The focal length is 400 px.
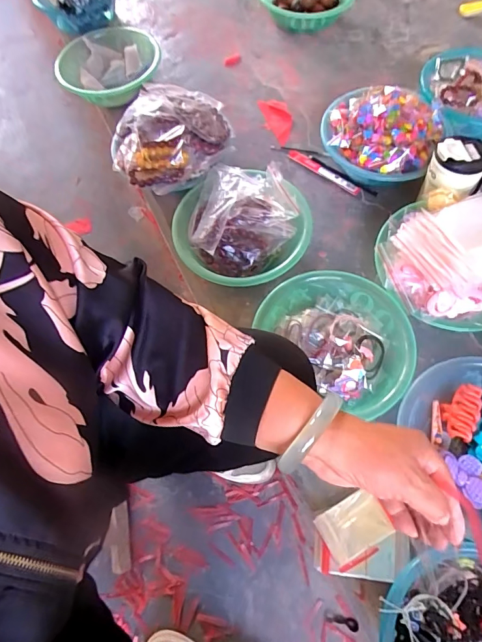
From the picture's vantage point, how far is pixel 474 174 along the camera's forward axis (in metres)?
0.638

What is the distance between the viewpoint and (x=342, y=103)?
2.573 feet

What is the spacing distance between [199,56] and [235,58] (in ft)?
0.410

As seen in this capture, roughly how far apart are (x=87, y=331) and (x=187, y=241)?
0.410 meters

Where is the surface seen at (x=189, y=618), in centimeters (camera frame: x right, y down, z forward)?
(-8.7, 50.5, 67.1)

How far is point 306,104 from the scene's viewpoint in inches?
36.43

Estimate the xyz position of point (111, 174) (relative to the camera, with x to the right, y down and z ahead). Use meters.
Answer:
(-0.380, -0.429, 1.157)

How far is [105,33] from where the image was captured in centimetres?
100.9

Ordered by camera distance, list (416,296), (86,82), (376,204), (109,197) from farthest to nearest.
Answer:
(109,197), (86,82), (376,204), (416,296)

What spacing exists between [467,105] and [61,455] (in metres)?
0.916

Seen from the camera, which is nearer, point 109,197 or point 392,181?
point 392,181

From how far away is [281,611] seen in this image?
0.675 meters

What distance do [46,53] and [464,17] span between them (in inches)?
54.05

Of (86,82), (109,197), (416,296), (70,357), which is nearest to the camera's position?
(70,357)

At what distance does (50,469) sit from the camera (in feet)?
0.839

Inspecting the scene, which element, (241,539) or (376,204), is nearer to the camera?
(241,539)

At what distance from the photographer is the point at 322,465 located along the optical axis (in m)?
0.306

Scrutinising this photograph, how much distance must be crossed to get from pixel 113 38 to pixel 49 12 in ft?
0.758

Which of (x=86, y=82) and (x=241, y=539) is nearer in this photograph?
(x=241, y=539)

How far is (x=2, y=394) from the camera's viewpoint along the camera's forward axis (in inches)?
9.28

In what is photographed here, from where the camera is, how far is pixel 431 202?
0.646m

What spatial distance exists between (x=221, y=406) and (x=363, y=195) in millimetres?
645

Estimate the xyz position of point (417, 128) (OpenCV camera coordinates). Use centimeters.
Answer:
(31.6, -34.5, 71.0)
